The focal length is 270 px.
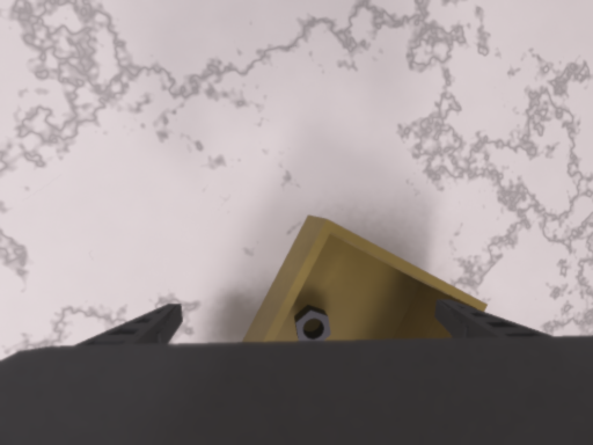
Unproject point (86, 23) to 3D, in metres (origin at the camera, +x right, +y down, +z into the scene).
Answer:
(-0.112, -0.105, 0.144)

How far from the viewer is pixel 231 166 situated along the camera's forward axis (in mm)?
158

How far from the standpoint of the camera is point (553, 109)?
0.600ft

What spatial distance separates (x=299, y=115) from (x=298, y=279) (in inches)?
3.89

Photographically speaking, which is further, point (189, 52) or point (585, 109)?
point (585, 109)

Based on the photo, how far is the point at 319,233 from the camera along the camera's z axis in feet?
0.388

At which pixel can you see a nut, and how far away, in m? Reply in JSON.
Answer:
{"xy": [315, 333], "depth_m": 0.164}

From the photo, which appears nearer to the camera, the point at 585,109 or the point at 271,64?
the point at 271,64

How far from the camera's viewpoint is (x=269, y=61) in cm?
15.7

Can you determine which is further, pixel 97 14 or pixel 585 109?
pixel 585 109

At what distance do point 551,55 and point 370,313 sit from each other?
21.0 centimetres

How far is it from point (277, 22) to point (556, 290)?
0.846 feet

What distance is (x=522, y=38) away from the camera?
177 mm

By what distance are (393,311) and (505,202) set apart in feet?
0.349

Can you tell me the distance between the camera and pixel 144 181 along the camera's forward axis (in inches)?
5.99

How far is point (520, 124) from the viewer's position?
0.592ft

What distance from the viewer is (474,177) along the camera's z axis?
17.9cm

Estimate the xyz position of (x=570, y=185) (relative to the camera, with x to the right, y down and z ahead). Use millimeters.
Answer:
(191, -25, 188)
